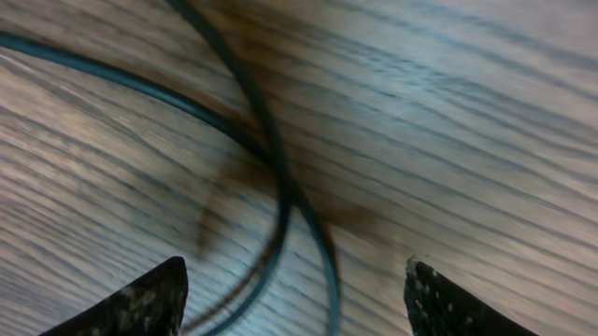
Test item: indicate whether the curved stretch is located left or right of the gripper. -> Left!
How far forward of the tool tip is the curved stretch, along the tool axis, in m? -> 0.026m ahead.
